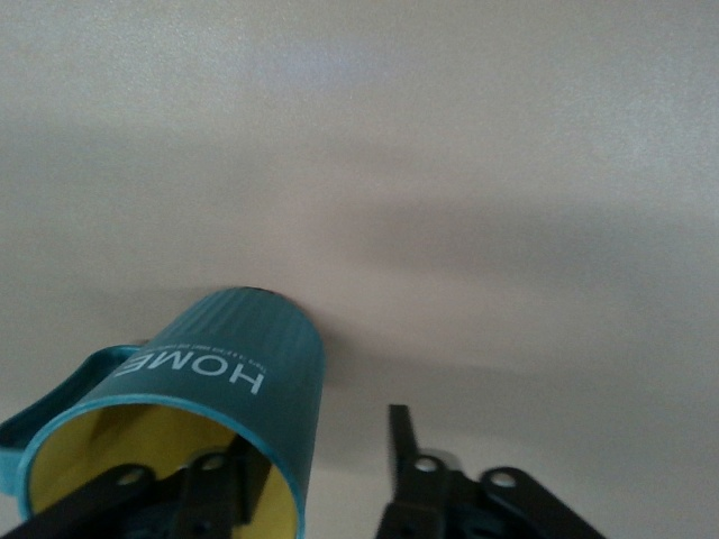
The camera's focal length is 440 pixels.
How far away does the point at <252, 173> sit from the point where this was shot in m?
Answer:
roughly 0.19 m
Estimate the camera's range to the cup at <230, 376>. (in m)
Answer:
roughly 0.13 m
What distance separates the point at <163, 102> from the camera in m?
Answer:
roughly 0.18 m
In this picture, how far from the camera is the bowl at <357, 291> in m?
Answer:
I can't tell, because I don't see any bowl.
